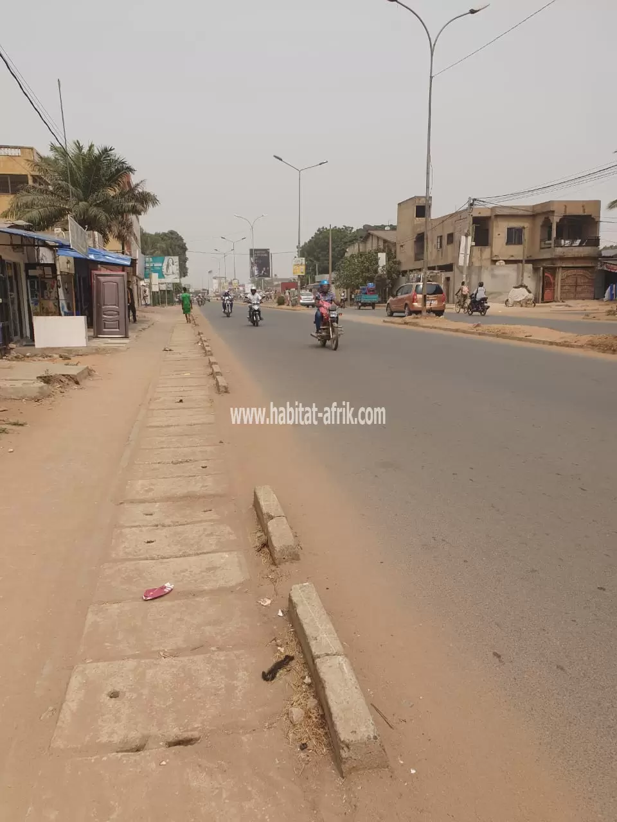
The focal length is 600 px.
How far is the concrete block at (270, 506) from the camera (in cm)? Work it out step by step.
Opposite edges: (265, 485), (266, 532)
Real span parallel to the image plane ≈ 33.0 cm
Span in pixels = sqrt((266 - 265)^2 + (532 - 485)^2) = 47 px
Depth = focal length * real span / span in pixels = 600 * 33.0 / 47 = 421.3 cm
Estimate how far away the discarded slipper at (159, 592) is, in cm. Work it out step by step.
Opposite edges: (142, 597), (173, 587)
Real span parallel to the image plane ≈ 17.9 cm
Span in pixels = sqrt((173 - 142)^2 + (597 - 587)^2) = 33 px
Depth = focal length * real span / span in pixels = 600 * 17.9 / 33 = 325.5 cm
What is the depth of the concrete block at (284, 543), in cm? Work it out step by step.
Opposite edges: (276, 517), (287, 561)
Real span parallel to the image plane ≈ 28.0 cm
Span in pixels = sqrt((287 - 276)^2 + (561 - 517)^2) = 45 px
Depth = focal length * real span / span in pixels = 600 * 28.0 / 45 = 373.3 cm
